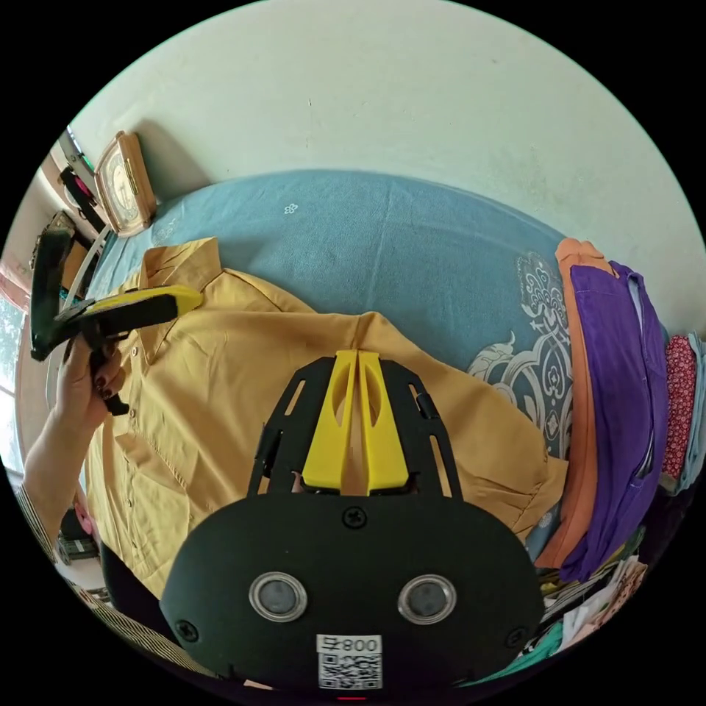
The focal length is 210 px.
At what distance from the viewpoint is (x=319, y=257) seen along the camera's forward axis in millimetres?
246

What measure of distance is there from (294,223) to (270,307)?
158mm

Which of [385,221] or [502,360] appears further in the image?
[385,221]

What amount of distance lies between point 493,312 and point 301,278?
23.9 centimetres

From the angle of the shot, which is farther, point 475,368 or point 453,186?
point 453,186

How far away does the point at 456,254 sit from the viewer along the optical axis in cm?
23.1

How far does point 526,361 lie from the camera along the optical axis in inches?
7.58

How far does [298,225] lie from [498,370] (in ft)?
1.080

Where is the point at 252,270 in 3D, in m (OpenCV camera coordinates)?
(-0.138, -0.123, 0.254)

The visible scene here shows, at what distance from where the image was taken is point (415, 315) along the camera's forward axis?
217 millimetres

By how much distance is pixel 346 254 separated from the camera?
243 millimetres

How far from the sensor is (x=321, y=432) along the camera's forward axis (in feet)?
0.241

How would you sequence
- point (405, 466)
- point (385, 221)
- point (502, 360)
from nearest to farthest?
point (405, 466) < point (502, 360) < point (385, 221)

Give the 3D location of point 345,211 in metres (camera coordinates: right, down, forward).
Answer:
(-0.009, -0.219, 0.263)

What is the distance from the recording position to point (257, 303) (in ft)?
0.712

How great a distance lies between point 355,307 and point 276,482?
0.196 m

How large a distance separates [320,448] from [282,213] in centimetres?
35.4

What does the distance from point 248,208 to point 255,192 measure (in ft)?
0.184

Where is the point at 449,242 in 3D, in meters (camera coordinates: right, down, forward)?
(0.133, -0.157, 0.236)

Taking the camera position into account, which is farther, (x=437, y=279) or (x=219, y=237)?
(x=219, y=237)

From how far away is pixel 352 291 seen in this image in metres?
0.230

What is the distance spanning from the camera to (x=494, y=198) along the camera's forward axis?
0.852 feet

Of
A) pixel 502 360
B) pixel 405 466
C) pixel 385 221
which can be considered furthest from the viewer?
pixel 385 221
